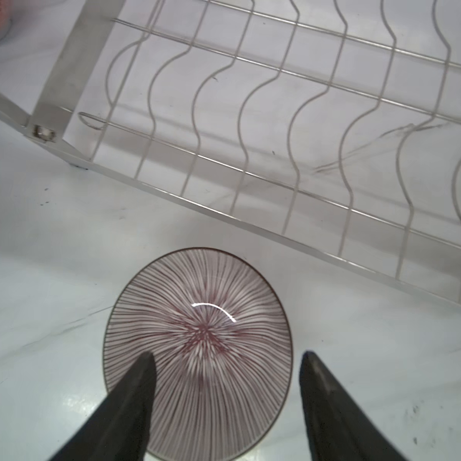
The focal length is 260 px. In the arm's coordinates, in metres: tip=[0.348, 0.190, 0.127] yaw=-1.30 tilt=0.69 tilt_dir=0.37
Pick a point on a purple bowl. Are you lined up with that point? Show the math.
Purple bowl: pixel (198, 350)
Spot straight below the gripper: (234, 320)
Error right in the picture: about -0.027 m
Error up in the picture: about -0.020 m
Picture right, in the arm's axes = (cos(yaw), sin(yaw)) = (cos(-1.30), sin(-1.30)) = (0.267, -0.964)
Picture up, in the arm's axes = (-sin(yaw), cos(yaw)) = (0.964, 0.267)
Move = error right * picture right + error up * picture up = -0.027 * (0.267, -0.964) + (-0.020) * (0.964, 0.267) = (-0.026, 0.021) m
New position = tip + move = (0.348, 0.190) + (-0.026, 0.021) = (0.322, 0.211) m
Length of the move = sqrt((-0.026)^2 + 0.021^2) = 0.033 m
Lined up (within 0.02 m)? 0.033 >= 0.02, so no
